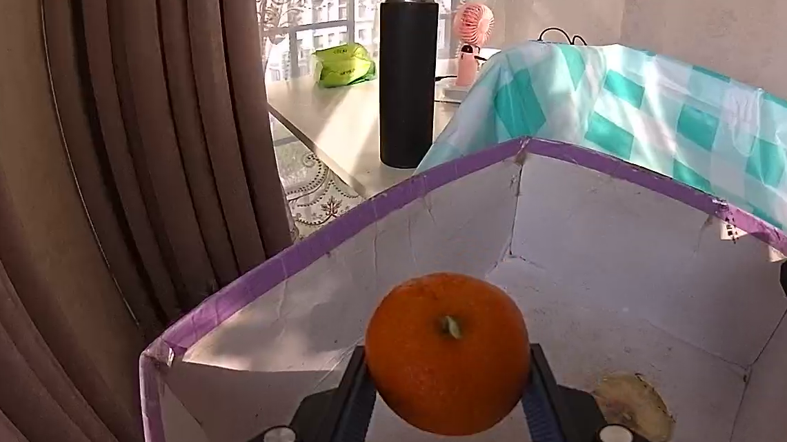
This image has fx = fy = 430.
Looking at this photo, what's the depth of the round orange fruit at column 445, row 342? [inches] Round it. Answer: 4 in
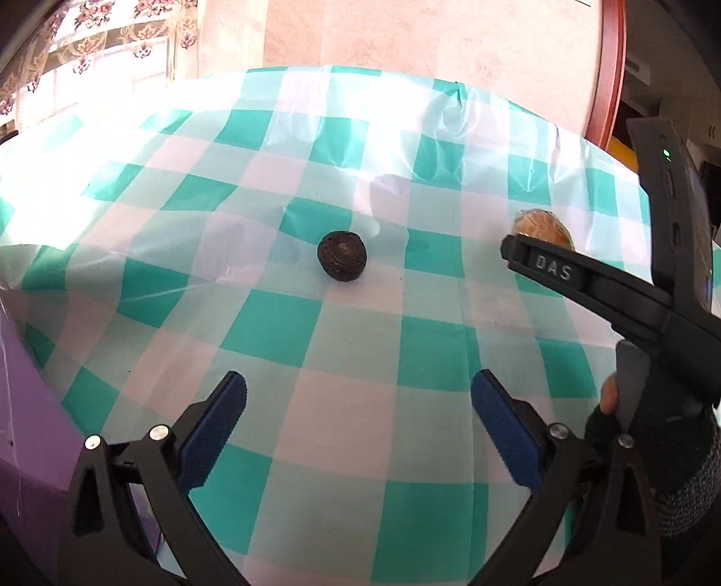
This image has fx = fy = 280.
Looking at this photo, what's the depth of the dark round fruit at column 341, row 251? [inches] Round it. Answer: 8 in
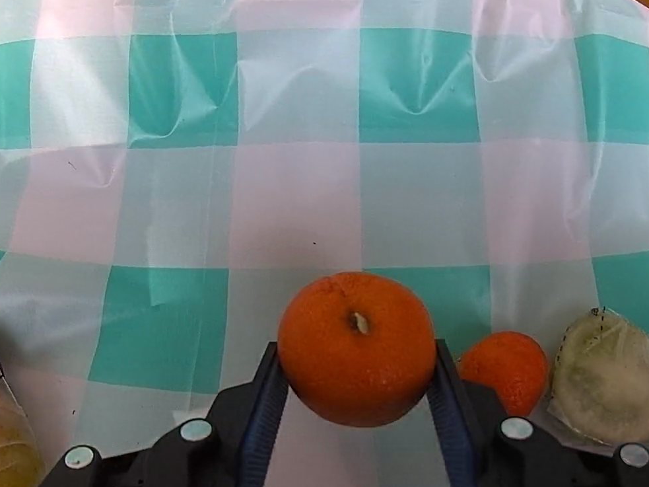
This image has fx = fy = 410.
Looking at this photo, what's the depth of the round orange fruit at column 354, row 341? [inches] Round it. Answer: 4 in
